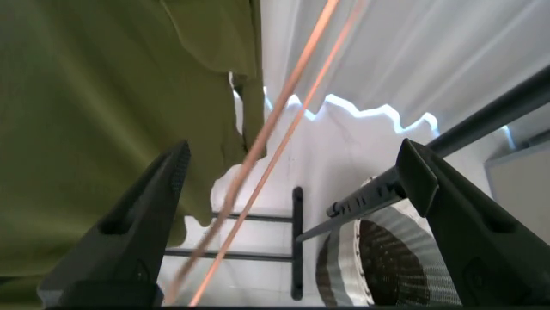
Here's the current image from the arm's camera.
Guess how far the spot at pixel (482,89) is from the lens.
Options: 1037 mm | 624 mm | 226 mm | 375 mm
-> 1037 mm
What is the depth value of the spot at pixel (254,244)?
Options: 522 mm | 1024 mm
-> 1024 mm
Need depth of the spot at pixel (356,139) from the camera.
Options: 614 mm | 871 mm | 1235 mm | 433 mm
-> 1235 mm
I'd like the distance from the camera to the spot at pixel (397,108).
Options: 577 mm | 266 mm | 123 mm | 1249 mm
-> 1249 mm
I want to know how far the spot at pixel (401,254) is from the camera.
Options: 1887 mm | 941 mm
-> 941 mm
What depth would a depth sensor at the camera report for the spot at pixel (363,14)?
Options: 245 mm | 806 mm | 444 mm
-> 806 mm
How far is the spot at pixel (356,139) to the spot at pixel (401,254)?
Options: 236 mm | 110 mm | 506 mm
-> 506 mm
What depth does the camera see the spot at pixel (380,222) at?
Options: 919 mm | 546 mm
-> 919 mm
